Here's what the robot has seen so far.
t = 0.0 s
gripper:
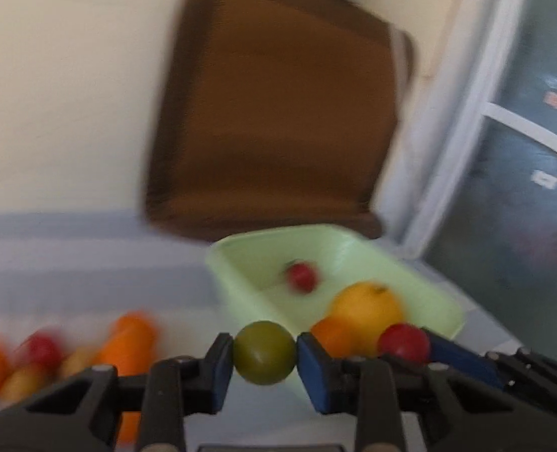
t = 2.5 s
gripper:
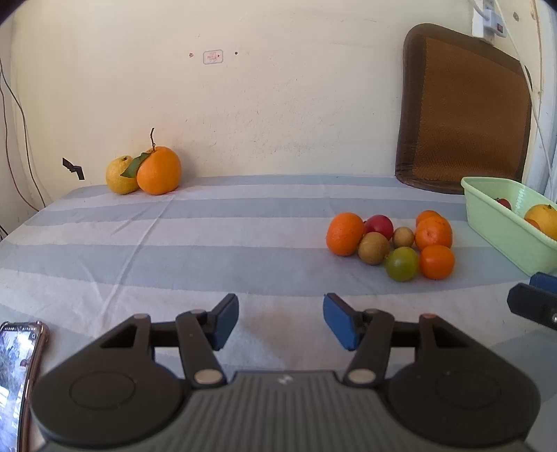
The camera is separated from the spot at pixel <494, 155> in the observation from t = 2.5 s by 15.6 inches.
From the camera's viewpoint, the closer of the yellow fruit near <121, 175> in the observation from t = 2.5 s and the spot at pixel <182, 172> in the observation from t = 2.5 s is the yellow fruit near <121, 175> in the observation from t = 2.5 s.
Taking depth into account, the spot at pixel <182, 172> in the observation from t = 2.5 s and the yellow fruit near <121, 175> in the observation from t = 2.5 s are 5.0 inches apart.
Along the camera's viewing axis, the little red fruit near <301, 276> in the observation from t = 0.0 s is 12.9 inches out.
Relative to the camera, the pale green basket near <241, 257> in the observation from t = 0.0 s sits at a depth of 12.0 inches.
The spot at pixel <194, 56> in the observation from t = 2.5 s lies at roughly 13.0 inches from the camera.
